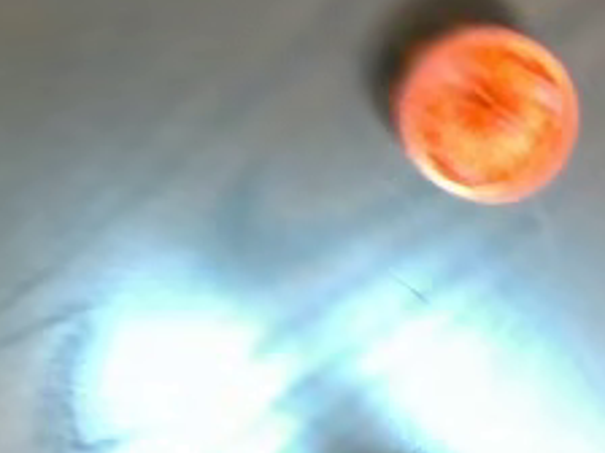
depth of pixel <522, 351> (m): 0.323
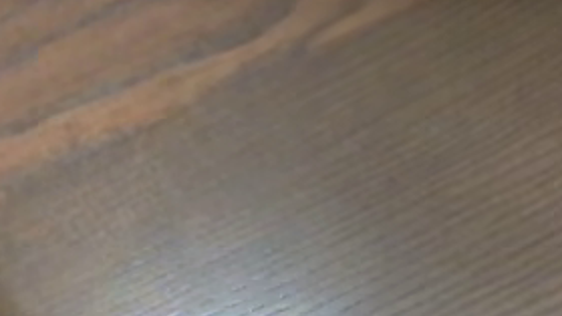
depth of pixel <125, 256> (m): 0.270
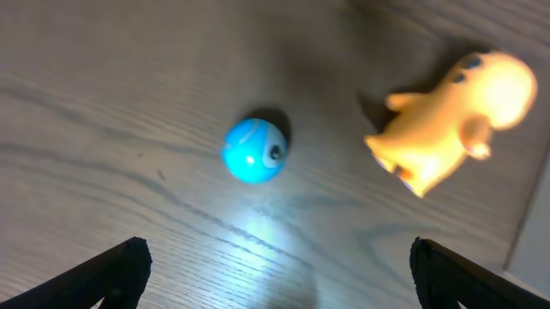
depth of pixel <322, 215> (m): 0.292
